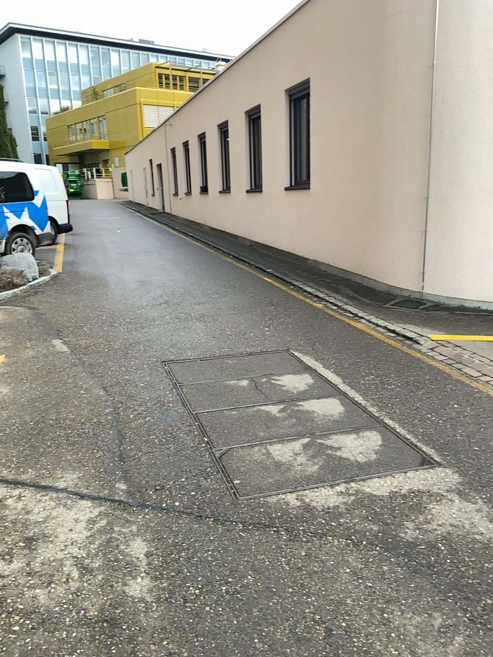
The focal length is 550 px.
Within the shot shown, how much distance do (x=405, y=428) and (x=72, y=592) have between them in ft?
7.36

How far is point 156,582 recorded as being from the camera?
6.99ft

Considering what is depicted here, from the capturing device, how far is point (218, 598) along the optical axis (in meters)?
2.06

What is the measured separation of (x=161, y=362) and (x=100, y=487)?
6.60ft

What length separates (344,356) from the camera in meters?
4.91

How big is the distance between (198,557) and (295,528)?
0.47 m

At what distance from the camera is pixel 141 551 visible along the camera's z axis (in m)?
2.31

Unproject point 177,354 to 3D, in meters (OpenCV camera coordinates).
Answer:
(-0.62, 0.30, 4.96)

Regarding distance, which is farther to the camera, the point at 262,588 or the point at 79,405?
the point at 79,405

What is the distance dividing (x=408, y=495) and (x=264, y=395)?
1500 millimetres

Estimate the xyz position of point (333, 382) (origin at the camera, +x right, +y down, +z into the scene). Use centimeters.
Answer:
(70, 48, 430)

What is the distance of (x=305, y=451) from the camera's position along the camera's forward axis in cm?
322

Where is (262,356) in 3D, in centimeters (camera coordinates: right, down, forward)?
(15, 32, 490)

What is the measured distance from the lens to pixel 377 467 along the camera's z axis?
304 centimetres

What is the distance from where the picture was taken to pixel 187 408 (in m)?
3.83

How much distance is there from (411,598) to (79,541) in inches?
54.4

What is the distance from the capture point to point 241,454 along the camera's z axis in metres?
3.19

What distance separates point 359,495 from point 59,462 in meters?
1.65

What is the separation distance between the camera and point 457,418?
366 centimetres
